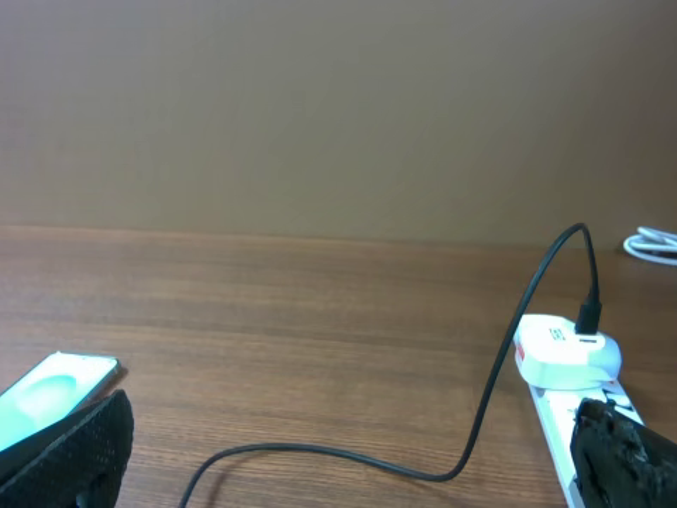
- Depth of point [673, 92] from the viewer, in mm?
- 521 mm
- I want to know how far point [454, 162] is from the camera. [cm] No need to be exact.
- 59 cm
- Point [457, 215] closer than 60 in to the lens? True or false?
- true
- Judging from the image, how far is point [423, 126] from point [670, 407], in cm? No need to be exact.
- 39 cm
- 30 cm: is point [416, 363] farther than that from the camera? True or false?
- true
